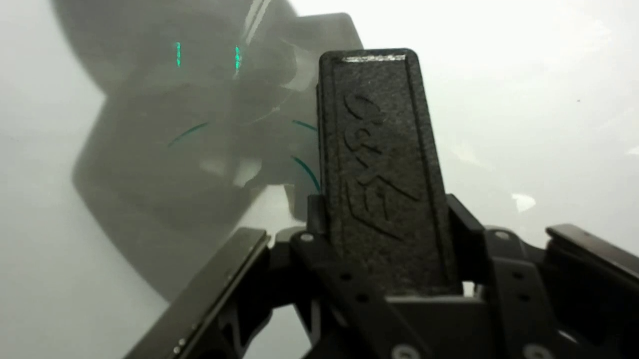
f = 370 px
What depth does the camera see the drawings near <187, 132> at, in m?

About 0.232 m

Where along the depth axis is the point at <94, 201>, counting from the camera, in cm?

About 22.4 cm

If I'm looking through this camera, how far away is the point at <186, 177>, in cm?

About 22.6 cm

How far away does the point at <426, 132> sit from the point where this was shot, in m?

About 0.153 m

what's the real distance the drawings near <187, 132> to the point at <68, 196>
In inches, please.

About 3.1 in

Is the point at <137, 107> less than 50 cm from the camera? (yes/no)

Yes

